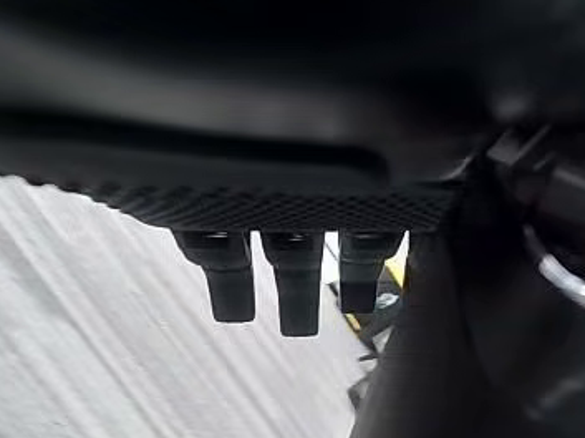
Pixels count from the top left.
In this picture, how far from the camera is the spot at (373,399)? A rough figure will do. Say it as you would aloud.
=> Three inches
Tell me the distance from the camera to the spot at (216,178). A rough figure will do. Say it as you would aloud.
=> Three inches
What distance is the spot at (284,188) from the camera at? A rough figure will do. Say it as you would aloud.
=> Three inches
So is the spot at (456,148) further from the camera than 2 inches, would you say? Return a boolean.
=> True
